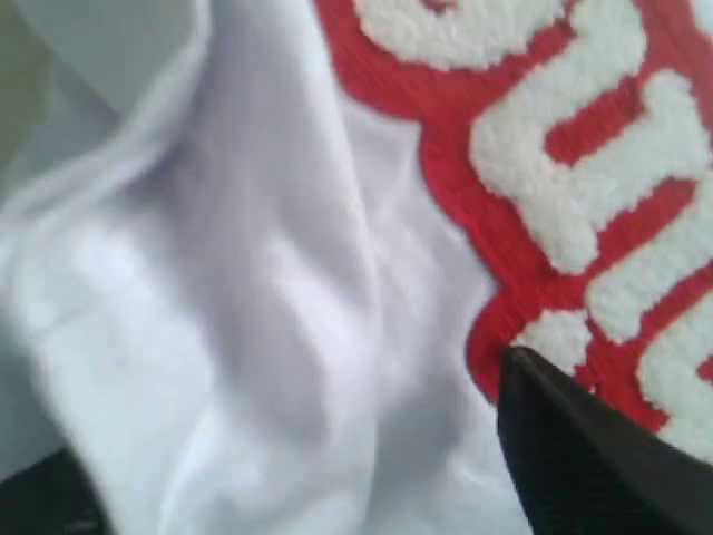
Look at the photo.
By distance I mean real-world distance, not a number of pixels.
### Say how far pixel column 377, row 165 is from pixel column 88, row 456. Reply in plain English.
A string stretched from pixel column 377, row 165 to pixel column 88, row 456 would measure 7.6 centimetres.

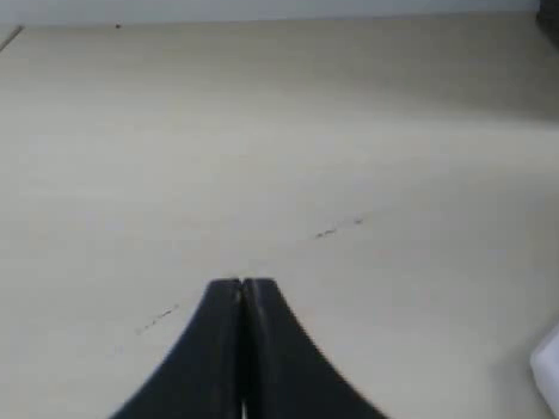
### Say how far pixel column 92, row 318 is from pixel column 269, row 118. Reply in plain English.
A string stretched from pixel column 92, row 318 to pixel column 269, row 118 would measure 22.7 centimetres.

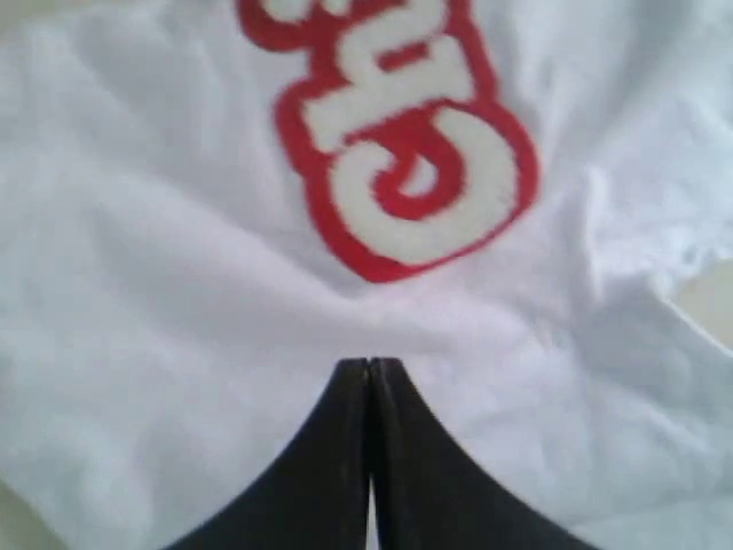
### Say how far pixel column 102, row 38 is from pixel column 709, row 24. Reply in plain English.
A string stretched from pixel column 102, row 38 to pixel column 709, row 24 would measure 26.7 centimetres.

